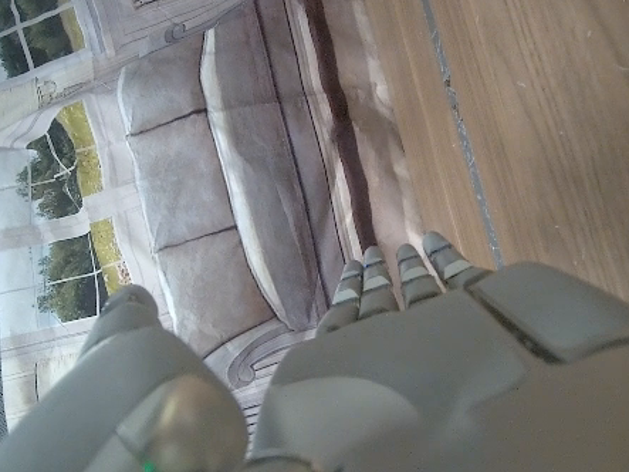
**Question:** Is the sofa backdrop seen at (236, 245) less than 9.3in away from where the picture was taken?
**Answer:** No.

**Question:** Depth of point (301, 171) from the viewer in inches? No need to be exact. Answer in a sentence.
**Answer:** In this image, the depth of point (301, 171) is roughly 22in.

**Question:** Looking at this photo, is point (216, 148) or point (511, 107) farther from where the picture was taken? Answer in a sentence.
**Answer:** In this photo, of point (216, 148) and point (511, 107), the more distant one is point (216, 148).

**Question:** Determine whether point (408, 175) is positioned at a distance of less than 40in from the camera.
**Answer:** Yes.

**Question:** Need depth of point (232, 169) from the camera. Answer in inches. No need to be exact. Answer in a sentence.
**Answer:** The picture puts point (232, 169) at a depth of 21in.

